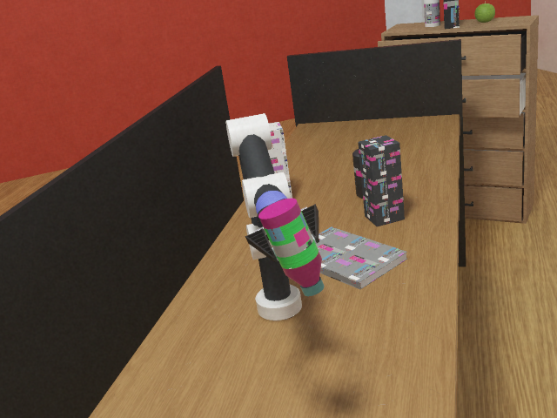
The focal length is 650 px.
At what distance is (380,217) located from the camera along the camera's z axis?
4.998 ft

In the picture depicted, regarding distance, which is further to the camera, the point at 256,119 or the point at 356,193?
the point at 356,193

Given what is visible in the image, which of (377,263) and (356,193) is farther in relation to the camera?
(356,193)

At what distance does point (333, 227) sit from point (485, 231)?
1.40 m

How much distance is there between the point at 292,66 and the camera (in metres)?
2.31

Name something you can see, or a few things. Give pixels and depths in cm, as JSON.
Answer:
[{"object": "box", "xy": [381, 180], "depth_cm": 148.9}, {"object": "bottle", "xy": [293, 244], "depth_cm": 81.8}, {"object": "book", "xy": [356, 258], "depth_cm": 137.0}]

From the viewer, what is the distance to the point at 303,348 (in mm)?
1135

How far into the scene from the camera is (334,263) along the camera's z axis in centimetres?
136.2

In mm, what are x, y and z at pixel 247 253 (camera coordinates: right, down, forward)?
(-72, 104, 1494)

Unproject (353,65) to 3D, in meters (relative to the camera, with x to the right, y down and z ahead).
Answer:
(0.262, -0.498, 2.252)

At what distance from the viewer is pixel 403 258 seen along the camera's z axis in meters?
1.36

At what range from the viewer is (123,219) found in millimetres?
1690

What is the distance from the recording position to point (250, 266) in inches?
56.47

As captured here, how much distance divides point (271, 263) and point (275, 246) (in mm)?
367

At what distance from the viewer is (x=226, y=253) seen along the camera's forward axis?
150.8 centimetres

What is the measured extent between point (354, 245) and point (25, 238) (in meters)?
0.69

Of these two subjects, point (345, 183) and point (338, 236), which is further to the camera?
point (345, 183)

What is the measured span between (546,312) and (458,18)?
1167 mm
